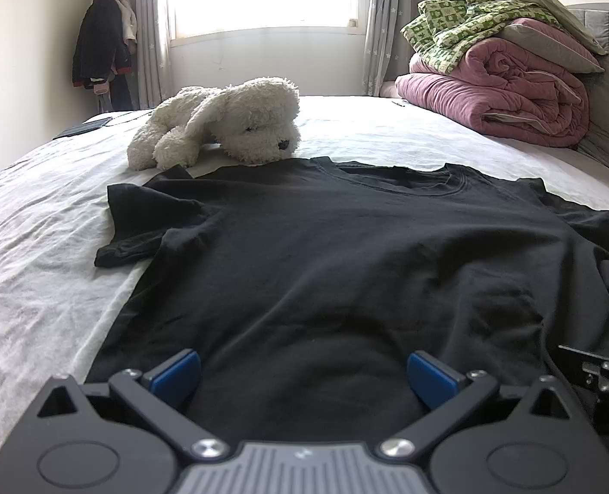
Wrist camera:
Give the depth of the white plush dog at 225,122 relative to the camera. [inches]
Roughly 15.5 inches
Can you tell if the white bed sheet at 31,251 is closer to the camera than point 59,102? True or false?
True
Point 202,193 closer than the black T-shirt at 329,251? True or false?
False
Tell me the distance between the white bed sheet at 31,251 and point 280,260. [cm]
Roughly 25.8 centimeters
